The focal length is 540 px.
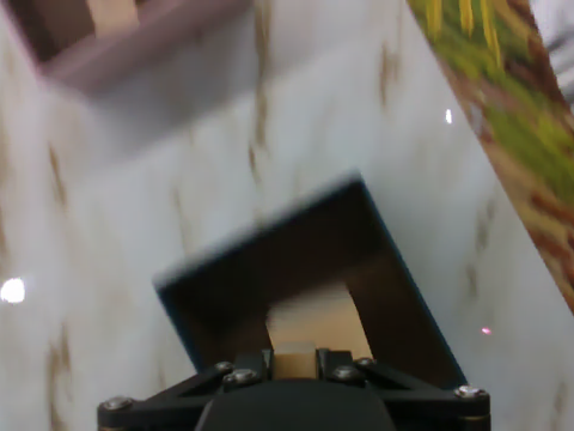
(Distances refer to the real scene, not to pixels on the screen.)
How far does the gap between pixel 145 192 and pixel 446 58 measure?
0.242 m

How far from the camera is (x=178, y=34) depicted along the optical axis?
1.211 ft

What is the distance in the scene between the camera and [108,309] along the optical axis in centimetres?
40.9

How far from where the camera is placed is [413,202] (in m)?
0.398

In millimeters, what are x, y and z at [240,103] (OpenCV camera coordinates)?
(-34, -82, 397)

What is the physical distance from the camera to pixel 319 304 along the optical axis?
38.4cm

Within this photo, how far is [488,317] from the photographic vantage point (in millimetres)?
401

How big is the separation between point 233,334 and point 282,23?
0.231 meters

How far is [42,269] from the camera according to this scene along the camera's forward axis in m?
0.409

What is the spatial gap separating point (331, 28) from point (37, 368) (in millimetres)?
333

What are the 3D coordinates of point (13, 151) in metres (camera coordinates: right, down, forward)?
(-0.200, -0.047, 0.404)

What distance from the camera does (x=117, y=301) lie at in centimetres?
40.9

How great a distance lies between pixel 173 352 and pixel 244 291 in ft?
0.233

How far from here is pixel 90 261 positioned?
407mm

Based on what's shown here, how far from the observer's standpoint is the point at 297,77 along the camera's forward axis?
39.5 centimetres

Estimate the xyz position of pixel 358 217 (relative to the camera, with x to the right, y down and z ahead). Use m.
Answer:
(0.052, 0.001, 0.395)

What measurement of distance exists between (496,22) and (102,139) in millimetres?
300

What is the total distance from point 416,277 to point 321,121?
0.136 metres
